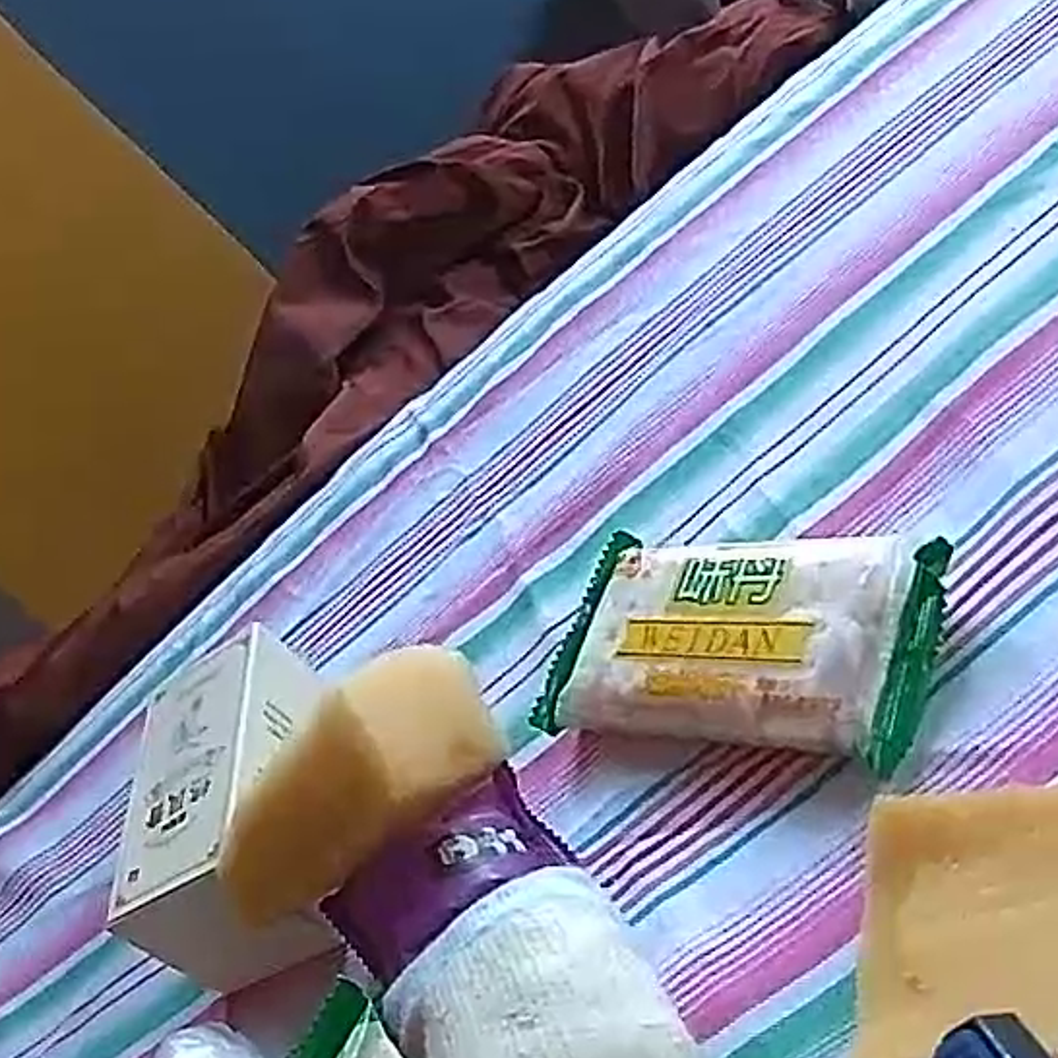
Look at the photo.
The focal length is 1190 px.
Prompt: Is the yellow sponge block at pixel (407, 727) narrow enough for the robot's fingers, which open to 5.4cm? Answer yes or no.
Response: Yes.

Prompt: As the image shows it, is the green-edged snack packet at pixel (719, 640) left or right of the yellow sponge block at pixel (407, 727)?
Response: Right.

